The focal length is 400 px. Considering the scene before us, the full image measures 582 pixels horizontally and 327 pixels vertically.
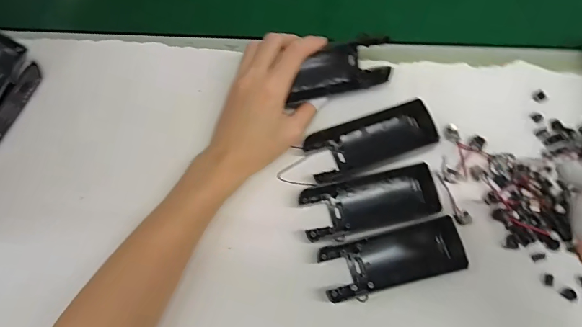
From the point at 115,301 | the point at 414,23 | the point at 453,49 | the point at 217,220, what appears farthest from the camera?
the point at 414,23

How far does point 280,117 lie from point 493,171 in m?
0.19

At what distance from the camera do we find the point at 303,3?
1.627 feet

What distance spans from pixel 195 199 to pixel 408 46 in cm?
25.1

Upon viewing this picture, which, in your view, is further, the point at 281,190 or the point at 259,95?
the point at 281,190

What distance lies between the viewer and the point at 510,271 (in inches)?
13.04

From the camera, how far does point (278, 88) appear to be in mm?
318

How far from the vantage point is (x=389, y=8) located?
490 mm

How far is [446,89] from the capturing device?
37.5 cm

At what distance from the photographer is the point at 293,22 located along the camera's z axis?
50.1 centimetres

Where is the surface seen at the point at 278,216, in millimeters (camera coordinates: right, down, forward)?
(-11, 46, 347)

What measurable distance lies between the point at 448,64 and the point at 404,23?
5.19 inches

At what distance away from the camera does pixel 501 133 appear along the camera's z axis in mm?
363

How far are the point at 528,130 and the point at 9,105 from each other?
0.47 metres

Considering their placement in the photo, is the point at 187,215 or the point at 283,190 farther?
the point at 283,190

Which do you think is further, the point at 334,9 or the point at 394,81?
the point at 334,9

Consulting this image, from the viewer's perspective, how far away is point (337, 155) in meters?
0.36

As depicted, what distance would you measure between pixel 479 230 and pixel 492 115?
0.11 metres

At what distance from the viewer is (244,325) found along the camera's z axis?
32.5cm

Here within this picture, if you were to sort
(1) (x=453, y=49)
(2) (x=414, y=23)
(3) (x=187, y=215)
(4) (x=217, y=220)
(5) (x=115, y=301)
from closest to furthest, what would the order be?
1. (5) (x=115, y=301)
2. (3) (x=187, y=215)
3. (4) (x=217, y=220)
4. (1) (x=453, y=49)
5. (2) (x=414, y=23)

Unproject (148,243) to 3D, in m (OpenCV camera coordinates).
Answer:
(-0.107, 0.060, 0.297)

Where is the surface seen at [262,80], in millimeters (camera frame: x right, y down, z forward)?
(-22, -65, 316)

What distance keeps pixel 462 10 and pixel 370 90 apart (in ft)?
0.62
